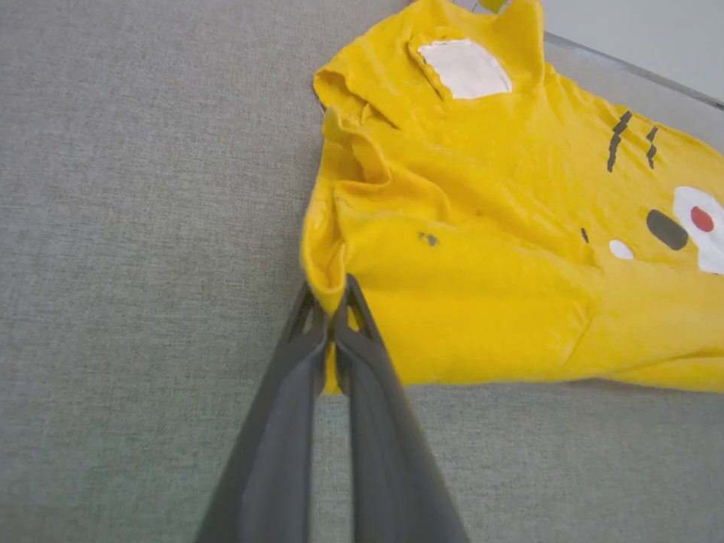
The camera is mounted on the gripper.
Find the distance between pixel 195,227 and the camera.
14.7 cm.
Say the depth of pixel 638,368.
19.3 cm.
Would you say pixel 47,23 lies more than 10 cm from where the camera is? Yes or no?
Yes.
I need to know if pixel 492,286 is closer than 20 cm to the camera. Yes or no?
Yes.
Check whether the distance from the camera to pixel 105,429 exceeds 8 cm. Yes or no?
Yes.
Is pixel 69,311 nearer to the camera than pixel 451,48, or the other way round?
Pixel 69,311.
